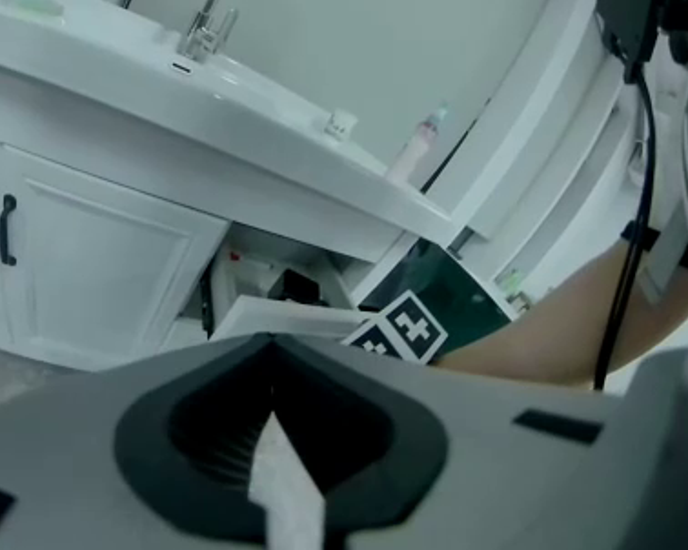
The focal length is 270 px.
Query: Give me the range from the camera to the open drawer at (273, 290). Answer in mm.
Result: Roughly 467 mm
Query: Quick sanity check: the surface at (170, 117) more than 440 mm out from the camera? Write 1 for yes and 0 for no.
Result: 0
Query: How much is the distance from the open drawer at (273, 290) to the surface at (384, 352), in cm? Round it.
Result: Roughly 25 cm
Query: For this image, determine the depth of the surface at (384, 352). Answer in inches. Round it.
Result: Roughly 11 in
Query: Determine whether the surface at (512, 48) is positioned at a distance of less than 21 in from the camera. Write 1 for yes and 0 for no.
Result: 0
